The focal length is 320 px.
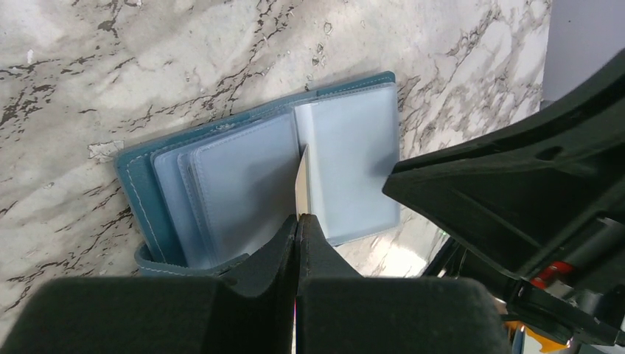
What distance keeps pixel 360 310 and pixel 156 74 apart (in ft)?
0.40

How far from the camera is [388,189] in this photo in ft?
0.59

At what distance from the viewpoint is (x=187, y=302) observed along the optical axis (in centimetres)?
3.2

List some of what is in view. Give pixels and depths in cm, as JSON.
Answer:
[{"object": "teal card holder", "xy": [147, 185], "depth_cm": 11.9}]

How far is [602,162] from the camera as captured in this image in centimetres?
12.0

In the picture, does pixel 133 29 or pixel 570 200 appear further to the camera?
pixel 570 200

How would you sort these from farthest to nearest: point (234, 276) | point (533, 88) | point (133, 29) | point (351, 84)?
point (533, 88) > point (351, 84) > point (133, 29) > point (234, 276)

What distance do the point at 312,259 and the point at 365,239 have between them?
0.17m

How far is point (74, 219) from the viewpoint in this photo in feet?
0.38

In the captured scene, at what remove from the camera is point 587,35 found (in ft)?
1.36

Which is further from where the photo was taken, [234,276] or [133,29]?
[133,29]

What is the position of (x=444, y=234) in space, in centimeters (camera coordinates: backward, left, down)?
(-35.6, -14.5, 5.9)

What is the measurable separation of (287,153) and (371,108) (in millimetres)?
58

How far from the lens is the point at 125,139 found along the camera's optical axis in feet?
0.39

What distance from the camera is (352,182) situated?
7.64 inches

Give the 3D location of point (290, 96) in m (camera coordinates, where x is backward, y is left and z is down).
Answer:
(-0.165, 0.013, -0.044)

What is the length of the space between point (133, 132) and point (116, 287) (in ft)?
0.34

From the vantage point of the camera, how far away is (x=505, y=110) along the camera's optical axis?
383 millimetres
